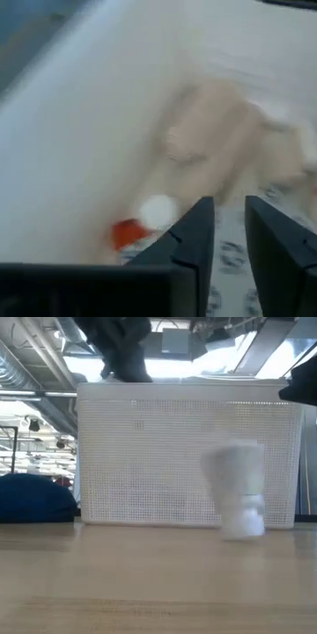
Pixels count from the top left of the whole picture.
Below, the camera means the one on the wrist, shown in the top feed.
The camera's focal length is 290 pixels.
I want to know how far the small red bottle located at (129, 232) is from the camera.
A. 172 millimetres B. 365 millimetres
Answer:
B. 365 millimetres
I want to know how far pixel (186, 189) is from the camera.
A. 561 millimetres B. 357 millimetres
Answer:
B. 357 millimetres
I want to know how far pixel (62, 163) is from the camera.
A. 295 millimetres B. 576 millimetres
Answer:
A. 295 millimetres
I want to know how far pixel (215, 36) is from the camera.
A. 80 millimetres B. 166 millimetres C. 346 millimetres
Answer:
C. 346 millimetres
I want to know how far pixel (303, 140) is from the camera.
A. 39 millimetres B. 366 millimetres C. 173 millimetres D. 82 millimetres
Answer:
B. 366 millimetres
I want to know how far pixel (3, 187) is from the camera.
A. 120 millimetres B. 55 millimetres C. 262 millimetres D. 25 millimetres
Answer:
C. 262 millimetres
